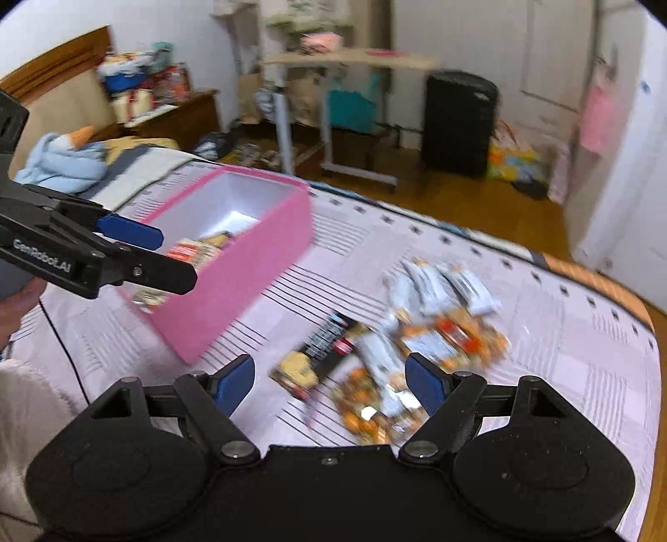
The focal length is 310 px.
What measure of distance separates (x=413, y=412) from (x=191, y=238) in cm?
46.1

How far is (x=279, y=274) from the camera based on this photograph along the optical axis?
0.452m

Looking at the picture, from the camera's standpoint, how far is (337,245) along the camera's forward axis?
0.498 metres

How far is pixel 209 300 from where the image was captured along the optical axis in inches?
13.74

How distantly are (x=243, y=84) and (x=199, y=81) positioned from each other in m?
0.280

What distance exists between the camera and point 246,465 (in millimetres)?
53

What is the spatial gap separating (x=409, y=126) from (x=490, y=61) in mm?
619

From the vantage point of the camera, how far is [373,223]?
1.748ft

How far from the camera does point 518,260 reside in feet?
1.483

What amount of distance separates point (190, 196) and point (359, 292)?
331mm

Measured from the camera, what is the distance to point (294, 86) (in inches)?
53.79

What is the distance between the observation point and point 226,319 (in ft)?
1.286

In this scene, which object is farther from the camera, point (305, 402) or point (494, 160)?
point (494, 160)

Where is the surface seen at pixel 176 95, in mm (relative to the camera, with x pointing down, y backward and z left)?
(-883, -1091, 693)

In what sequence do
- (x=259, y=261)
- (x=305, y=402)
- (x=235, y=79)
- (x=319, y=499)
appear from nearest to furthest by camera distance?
(x=319, y=499)
(x=305, y=402)
(x=259, y=261)
(x=235, y=79)

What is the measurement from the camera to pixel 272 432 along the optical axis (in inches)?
11.98

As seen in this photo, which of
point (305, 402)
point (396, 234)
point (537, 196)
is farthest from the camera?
point (537, 196)

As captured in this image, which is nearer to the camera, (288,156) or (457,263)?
(457,263)

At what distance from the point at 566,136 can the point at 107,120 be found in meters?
2.268

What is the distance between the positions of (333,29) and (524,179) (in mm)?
1310

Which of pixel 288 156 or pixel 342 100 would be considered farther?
pixel 342 100

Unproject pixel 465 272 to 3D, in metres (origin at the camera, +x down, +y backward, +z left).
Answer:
(-0.024, -0.402, -0.189)

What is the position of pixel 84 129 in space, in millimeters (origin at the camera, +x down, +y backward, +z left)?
(-593, -769, 907)
